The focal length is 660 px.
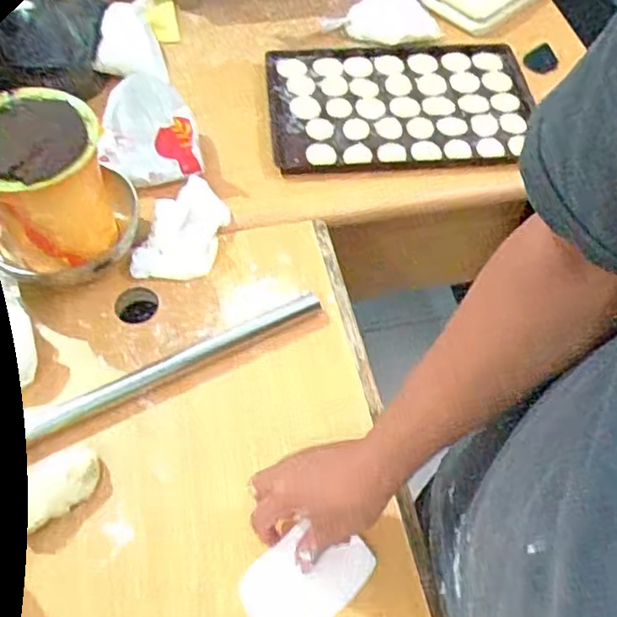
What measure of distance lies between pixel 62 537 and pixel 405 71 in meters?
0.757

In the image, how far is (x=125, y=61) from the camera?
98.6 cm

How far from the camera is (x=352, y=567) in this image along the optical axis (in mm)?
585

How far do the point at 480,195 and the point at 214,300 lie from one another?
379mm

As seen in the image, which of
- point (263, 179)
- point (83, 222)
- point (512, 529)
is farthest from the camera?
point (263, 179)

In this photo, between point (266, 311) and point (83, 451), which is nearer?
point (83, 451)

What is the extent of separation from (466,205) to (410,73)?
0.776 feet

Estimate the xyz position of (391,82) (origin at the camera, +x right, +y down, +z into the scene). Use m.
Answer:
(0.121, -0.329, 0.952)

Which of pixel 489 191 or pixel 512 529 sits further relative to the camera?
pixel 489 191

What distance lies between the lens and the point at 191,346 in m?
0.721

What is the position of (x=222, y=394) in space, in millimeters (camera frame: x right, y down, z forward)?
(-91, 91, 698)

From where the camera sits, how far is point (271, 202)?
2.733ft

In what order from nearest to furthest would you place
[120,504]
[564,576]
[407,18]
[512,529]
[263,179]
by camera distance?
[564,576]
[512,529]
[120,504]
[263,179]
[407,18]

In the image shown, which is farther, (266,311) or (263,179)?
(263,179)

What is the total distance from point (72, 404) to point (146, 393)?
2.93 inches

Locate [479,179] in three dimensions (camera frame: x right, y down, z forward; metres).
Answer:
(0.226, -0.171, 0.866)

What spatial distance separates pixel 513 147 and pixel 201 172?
42.1 cm

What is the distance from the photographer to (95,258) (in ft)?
2.411

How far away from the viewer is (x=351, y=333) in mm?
744

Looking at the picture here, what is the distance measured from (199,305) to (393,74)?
46.7cm

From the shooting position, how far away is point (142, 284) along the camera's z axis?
29.94 inches

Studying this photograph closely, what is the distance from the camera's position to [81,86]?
949 millimetres

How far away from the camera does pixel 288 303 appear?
740mm
